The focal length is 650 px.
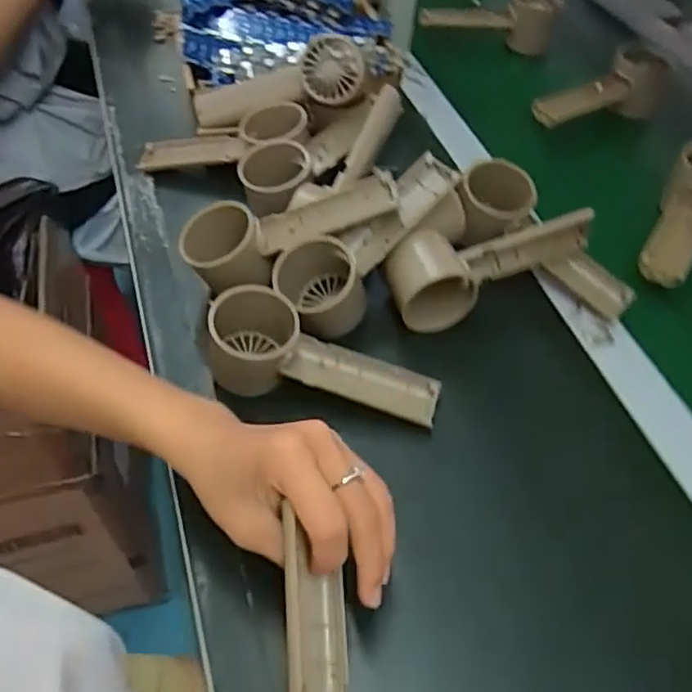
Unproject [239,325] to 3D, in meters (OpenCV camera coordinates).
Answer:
(-0.076, -0.014, 0.464)

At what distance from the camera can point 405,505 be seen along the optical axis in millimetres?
451

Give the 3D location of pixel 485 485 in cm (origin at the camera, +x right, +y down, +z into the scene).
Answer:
(9.6, 9.6, 44.8)

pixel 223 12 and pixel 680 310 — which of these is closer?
pixel 223 12

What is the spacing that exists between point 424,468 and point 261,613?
0.506 ft

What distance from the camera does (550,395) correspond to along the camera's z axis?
1.500 feet

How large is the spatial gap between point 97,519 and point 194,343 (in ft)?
1.365

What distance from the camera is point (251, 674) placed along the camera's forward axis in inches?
13.50

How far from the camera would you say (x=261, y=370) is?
426 mm

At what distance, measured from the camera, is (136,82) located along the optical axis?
2.356 ft

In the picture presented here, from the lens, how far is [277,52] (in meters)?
0.610

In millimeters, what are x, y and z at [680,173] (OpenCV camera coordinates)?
(281, -145, 543)

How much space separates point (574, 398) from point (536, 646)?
16.4 cm

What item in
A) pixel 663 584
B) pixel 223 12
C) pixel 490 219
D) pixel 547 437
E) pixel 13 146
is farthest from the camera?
pixel 13 146

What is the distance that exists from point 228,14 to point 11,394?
17.19 inches

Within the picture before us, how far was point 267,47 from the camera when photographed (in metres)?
0.613

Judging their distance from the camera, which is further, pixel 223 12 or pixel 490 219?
pixel 223 12

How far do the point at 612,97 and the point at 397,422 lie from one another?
0.447 metres

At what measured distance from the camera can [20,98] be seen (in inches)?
33.03

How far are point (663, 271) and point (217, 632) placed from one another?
0.407m

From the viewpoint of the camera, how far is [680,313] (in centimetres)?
70.0

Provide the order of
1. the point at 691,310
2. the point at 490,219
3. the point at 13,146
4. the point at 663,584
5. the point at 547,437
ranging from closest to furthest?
the point at 663,584
the point at 547,437
the point at 490,219
the point at 691,310
the point at 13,146

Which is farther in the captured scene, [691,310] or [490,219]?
[691,310]
